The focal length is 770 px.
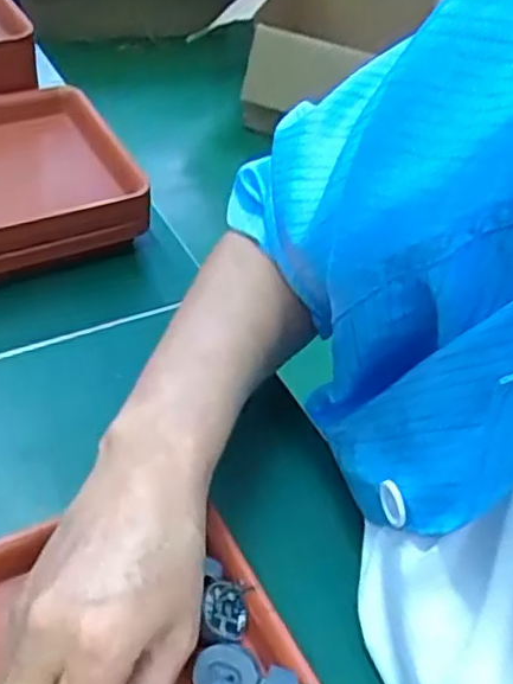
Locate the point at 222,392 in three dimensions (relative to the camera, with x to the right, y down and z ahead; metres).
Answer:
(-0.016, 0.024, 0.359)

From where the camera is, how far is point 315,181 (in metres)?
0.360

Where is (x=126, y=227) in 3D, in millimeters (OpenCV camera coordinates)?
(-91, -80, 534)

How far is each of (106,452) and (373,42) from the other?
2.084 meters

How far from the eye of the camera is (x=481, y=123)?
0.252m

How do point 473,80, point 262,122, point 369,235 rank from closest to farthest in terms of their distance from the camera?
point 473,80
point 369,235
point 262,122

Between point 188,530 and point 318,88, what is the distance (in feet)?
6.313

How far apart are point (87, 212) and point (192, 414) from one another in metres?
0.219

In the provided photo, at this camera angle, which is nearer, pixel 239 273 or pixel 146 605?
pixel 146 605

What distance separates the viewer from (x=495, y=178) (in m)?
0.252

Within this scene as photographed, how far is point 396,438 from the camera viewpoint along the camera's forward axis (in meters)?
0.338

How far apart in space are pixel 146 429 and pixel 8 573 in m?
0.104

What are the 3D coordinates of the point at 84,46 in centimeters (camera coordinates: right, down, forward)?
(-48.1, -82.4, 215.8)

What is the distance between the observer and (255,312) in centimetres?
39.3

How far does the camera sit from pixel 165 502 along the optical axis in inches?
12.53

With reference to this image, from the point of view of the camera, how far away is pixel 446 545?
302mm

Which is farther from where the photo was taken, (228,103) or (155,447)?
(228,103)

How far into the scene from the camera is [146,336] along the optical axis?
507mm

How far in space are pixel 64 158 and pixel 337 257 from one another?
365 mm

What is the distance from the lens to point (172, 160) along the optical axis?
1.989 metres

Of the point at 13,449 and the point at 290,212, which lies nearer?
the point at 290,212

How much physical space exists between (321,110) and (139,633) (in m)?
0.246

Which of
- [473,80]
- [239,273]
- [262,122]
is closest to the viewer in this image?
[473,80]
